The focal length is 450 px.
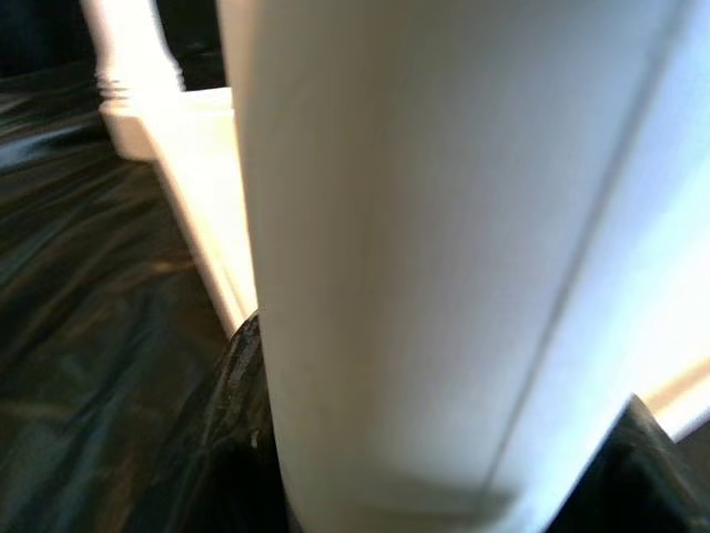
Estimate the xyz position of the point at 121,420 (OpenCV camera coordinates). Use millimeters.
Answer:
(-75, 51, 142)

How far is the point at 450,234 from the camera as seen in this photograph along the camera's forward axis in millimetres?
47

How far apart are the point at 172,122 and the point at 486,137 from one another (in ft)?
1.015

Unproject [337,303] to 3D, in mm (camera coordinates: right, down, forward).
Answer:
(-2, 5, 55)

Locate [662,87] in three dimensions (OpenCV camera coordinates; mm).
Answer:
(28, -16, 41)

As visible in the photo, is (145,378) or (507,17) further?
(145,378)

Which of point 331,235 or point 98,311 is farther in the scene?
point 98,311

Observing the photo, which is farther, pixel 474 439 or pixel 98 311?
pixel 98 311

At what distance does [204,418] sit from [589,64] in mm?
61

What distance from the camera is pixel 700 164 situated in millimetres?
46

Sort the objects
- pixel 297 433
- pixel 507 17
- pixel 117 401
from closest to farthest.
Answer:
pixel 507 17
pixel 297 433
pixel 117 401

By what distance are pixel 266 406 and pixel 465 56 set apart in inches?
1.98

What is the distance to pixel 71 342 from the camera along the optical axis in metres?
0.169

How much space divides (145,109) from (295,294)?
29.9 cm

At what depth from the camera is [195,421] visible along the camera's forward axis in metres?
0.061

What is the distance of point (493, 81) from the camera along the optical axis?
0.131 feet

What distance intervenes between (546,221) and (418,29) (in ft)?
0.075

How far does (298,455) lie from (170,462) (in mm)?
17

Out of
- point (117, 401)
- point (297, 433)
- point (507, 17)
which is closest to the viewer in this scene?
point (507, 17)

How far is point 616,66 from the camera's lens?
0.040 m

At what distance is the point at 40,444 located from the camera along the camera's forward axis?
0.134m

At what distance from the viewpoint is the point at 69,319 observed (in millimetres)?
179

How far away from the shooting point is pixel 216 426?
2.38 inches
